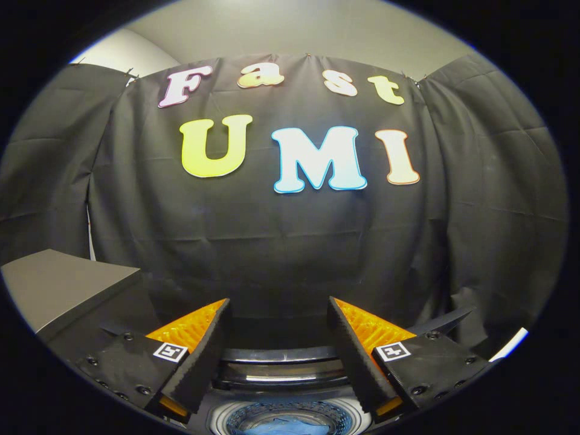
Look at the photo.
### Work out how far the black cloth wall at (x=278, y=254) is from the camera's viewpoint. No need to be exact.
Its depth is about 726 millimetres.

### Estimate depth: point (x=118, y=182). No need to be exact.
I'd estimate 593 millimetres.

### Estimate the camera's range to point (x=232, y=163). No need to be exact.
About 723 millimetres from the camera.

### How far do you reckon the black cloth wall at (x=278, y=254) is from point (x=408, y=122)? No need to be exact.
I'd say 963 millimetres.

